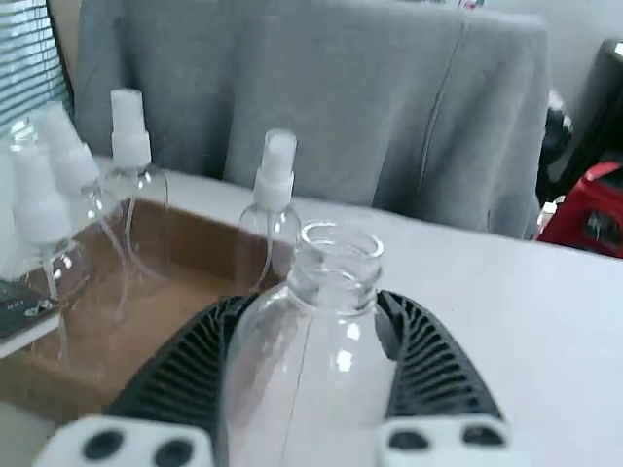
[request] Is the surface at <518, 359> less than 15 cm out from the lens? Write 1 for yes and 0 for no.
[reply] 0
[request] Work out which of the surface at <164, 68> and the surface at <446, 312> is closer to the camera. Answer in a sentence.
[reply] Between the surface at <164, 68> and the surface at <446, 312>, the one that comes first in depth is the surface at <446, 312>.
[request] Estimate how far from the lens the surface at <566, 178> is. Answer in a sentence.
[reply] The range from the camera to the surface at <566, 178> is 207.0 cm.
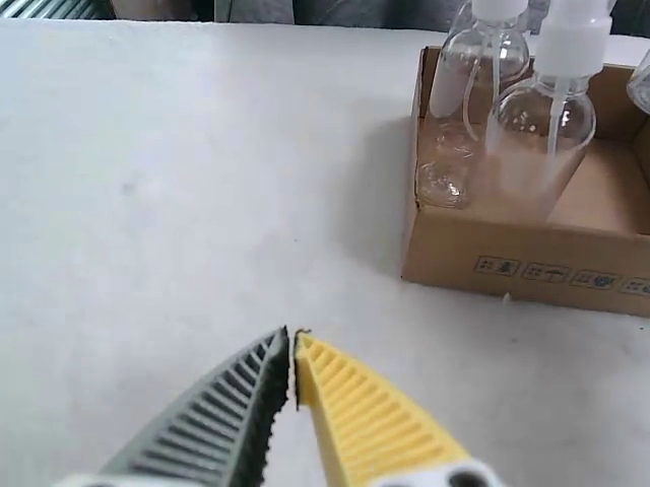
[request] Is the surface at <359, 404> less than 6 cm out from the lens? Write 1 for yes and 0 for no.
[reply] 0
[request] Work out which of the box located at <518, 255> and the surface at <214, 102> is closer to the camera. Answer in a sentence.
[reply] Between the box located at <518, 255> and the surface at <214, 102>, the one that comes first in depth is the box located at <518, 255>.
[request] Estimate how far from the lens the surface at <128, 179> is. Answer in a sentence.
[reply] The range from the camera to the surface at <128, 179> is 29.4 cm.
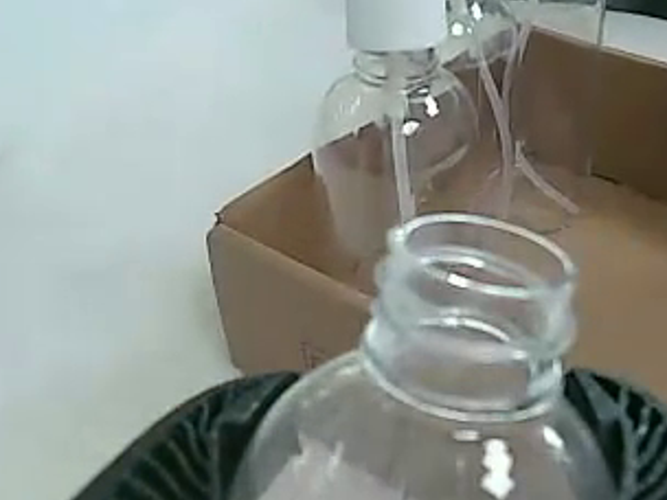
[request] Is the cardboard box located at <297, 286> less than 11 cm out from the lens? Write 1 for yes and 0 for no.
[reply] 0
[request] Work out which of the surface at <354, 158> and the surface at <222, 53> is closer to the camera. Answer in a sentence.
[reply] Between the surface at <354, 158> and the surface at <222, 53>, the one that comes first in depth is the surface at <354, 158>.
[request] Estimate how far from the lens the surface at <242, 310> is. Answer in a sentence.
[reply] The range from the camera to the surface at <242, 310> is 27.7 cm.
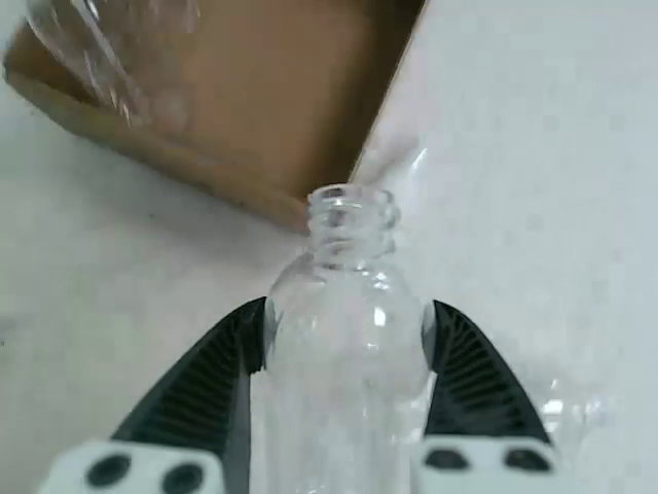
[request] Is the cardboard box located at <257, 134> less than 10 cm out from the lens? Write 1 for yes and 0 for no.
[reply] 0
[request] Work out which of the surface at <40, 386> and the surface at <476, 471> is closer to the camera. Answer in a sentence.
[reply] Between the surface at <40, 386> and the surface at <476, 471>, the one that comes first in depth is the surface at <476, 471>.
[request] Estimate how far from the lens the surface at <507, 136> is. Answer in a sentence.
[reply] The range from the camera to the surface at <507, 136> is 26.0 cm.
